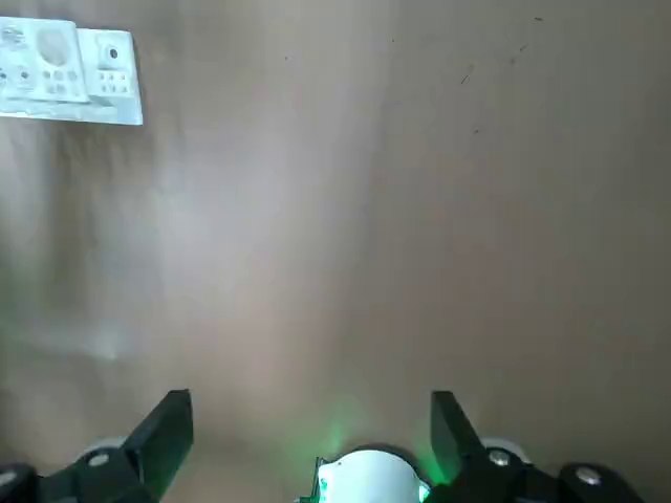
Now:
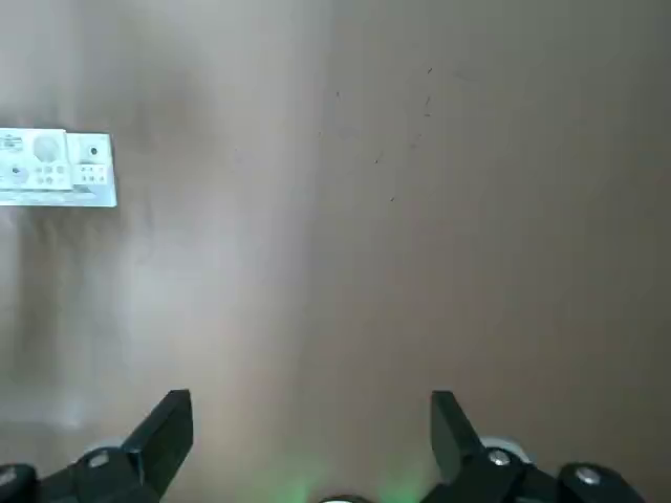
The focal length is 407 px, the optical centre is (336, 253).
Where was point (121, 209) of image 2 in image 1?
[148, 127]
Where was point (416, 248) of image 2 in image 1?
[496, 191]
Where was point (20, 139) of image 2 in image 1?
[22, 34]
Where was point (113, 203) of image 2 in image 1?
[139, 121]
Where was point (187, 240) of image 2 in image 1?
[224, 168]
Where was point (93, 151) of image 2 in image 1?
[113, 53]
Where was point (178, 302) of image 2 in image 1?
[215, 238]
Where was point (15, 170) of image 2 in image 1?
[24, 74]
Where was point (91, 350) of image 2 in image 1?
[123, 284]
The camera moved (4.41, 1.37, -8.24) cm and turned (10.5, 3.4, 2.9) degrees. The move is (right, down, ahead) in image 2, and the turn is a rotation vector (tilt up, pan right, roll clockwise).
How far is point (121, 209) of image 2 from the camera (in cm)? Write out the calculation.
In image 1: (148, 127)
Lens distortion: small
Without the rotation = (148, 127) rotated by (-10.5, -3.4, -2.9) degrees = (121, 213)
Parallax in y = 213 − 209 = 4 px, too small to triangulate
Estimated depth ≈ 57.5 cm
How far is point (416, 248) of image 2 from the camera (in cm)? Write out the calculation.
In image 1: (496, 191)
Lens distortion: small
Without the rotation = (496, 191) rotated by (-10.5, -3.4, -2.9) degrees = (466, 259)
Parallax in x = 466 − 416 = 50 px
Pixels from centre = 466 − 336 = 130 px
Depth = (focal length × move right − pixels from centre × move ahead) ÷ parallax = (407 × 4.41 − 130 × (-8.24)) ÷ 50 = (1794.87 − (-1071.2)) ÷ 50 = 2866.07 ÷ 50 = 57.3 cm
